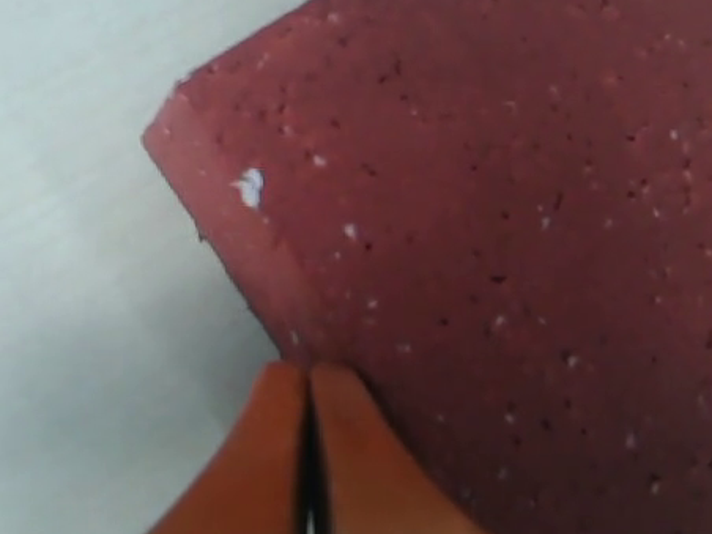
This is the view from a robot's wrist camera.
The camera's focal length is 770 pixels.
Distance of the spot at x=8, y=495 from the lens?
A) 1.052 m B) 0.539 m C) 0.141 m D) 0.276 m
C)
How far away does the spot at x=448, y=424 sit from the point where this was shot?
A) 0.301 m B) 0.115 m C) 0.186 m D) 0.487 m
B)
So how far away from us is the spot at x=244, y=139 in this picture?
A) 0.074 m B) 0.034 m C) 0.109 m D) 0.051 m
C)
